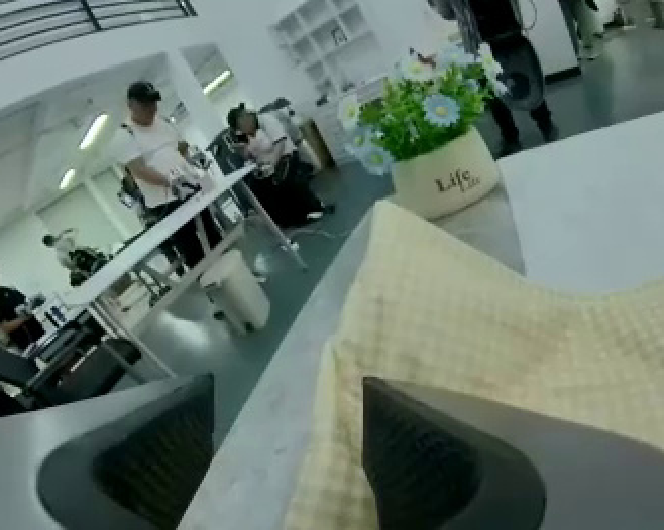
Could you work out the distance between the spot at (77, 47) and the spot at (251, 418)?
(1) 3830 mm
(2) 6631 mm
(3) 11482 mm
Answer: (1) 3830 mm
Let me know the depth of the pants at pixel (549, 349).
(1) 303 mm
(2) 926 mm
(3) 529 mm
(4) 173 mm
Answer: (4) 173 mm
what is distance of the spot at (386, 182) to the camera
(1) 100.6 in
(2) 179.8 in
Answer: (1) 100.6 in
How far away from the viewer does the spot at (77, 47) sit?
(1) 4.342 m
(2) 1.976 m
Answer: (2) 1.976 m
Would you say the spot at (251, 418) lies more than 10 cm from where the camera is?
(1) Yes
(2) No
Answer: (1) Yes
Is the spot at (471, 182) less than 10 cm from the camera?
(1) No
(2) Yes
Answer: (1) No
